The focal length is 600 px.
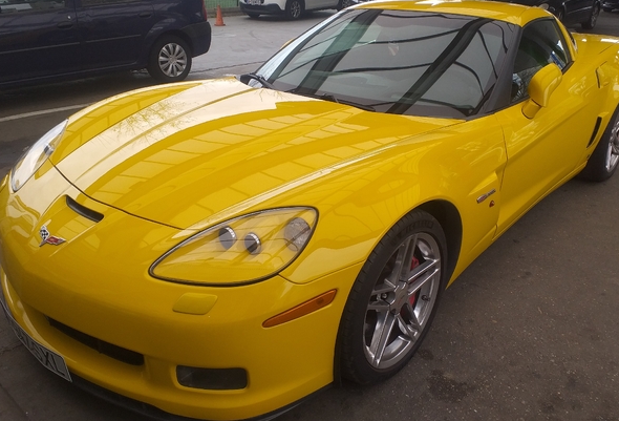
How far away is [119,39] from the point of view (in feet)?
22.7

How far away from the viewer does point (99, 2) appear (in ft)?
22.1

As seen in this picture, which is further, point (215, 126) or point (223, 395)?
point (215, 126)

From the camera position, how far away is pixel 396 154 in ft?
7.62

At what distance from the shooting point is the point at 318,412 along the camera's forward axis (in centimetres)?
224

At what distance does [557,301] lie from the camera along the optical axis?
300 centimetres

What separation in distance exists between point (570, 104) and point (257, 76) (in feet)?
5.84

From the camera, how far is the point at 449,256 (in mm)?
2641

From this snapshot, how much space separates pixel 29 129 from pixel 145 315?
4476mm

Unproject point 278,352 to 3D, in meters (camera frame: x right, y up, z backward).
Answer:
(-0.10, -0.44, -1.85)

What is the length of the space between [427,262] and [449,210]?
9.3 inches

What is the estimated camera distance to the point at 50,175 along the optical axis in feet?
7.76

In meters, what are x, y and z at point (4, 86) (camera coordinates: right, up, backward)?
(-3.13, 1.27, -6.21)

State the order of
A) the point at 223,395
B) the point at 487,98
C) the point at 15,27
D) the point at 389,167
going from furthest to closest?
1. the point at 15,27
2. the point at 487,98
3. the point at 389,167
4. the point at 223,395

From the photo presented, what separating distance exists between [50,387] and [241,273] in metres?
1.03

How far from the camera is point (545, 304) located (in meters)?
2.97

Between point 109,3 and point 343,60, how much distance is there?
15.1ft

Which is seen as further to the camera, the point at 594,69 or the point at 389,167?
the point at 594,69

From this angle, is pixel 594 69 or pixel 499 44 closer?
pixel 499 44

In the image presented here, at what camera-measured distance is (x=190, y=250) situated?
6.14ft

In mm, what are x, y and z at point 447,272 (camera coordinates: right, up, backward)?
(606, -272, -2625)

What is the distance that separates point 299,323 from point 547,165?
2.03 metres

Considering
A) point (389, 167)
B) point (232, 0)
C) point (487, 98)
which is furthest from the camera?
point (232, 0)
